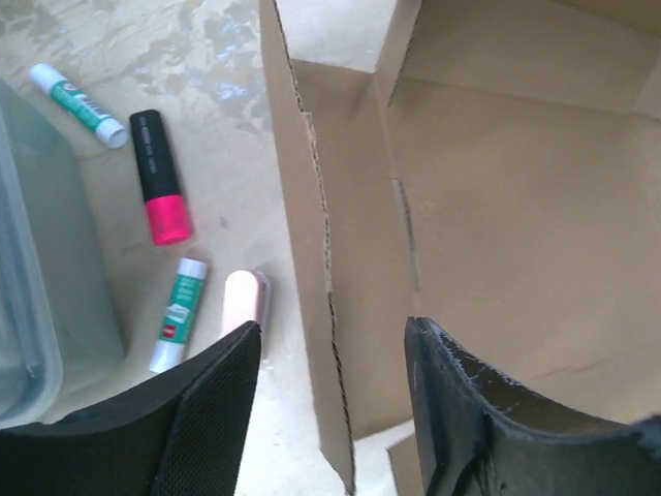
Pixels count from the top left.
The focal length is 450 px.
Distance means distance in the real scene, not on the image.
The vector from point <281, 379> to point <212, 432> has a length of 0.239 metres.
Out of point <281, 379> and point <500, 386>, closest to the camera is point <500, 386>.
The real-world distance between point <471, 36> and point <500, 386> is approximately 0.225 metres.
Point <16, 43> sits 0.377 metres from the camera.
